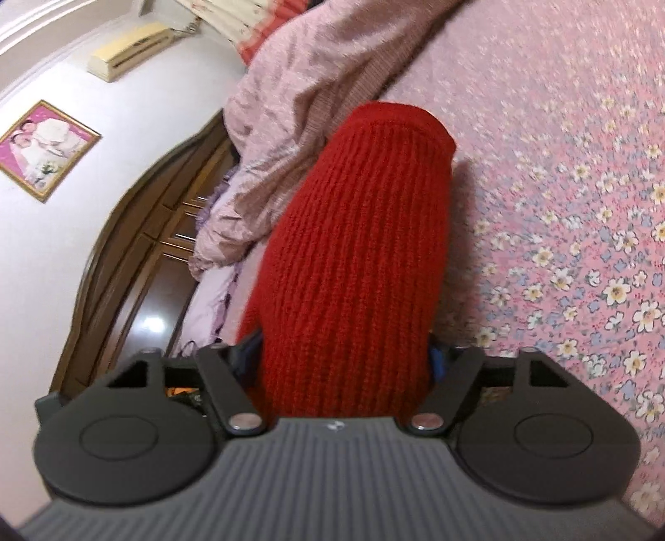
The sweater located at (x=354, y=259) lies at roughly 12 centimeters from the camera.
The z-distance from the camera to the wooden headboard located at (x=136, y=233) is 129 centimeters.
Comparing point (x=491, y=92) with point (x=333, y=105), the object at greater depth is point (x=333, y=105).
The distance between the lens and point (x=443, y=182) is 15 centimeters.
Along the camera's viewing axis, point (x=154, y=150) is 152 centimeters out.
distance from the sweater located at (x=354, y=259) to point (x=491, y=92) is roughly 22 centimeters
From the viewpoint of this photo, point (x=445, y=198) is 14 centimeters away.
